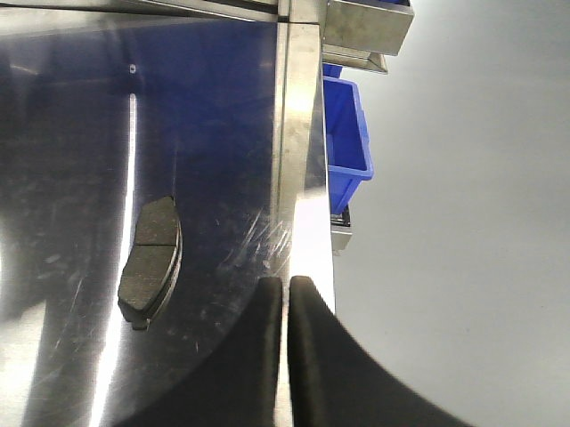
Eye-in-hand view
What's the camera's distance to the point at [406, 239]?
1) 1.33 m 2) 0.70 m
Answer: 1
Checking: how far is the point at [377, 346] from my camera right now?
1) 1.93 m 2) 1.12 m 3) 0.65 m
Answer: 2
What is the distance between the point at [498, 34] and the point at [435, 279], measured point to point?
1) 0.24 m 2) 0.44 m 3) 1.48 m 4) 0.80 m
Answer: 3
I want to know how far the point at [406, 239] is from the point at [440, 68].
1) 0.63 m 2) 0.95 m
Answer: 2
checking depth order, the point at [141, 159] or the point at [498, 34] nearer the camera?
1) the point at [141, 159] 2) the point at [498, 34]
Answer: 1
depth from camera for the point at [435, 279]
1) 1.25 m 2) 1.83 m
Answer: 1
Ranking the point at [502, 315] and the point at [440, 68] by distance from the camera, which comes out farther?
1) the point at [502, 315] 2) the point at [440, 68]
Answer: 2
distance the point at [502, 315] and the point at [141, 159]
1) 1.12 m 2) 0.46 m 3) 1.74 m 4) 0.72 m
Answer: 1
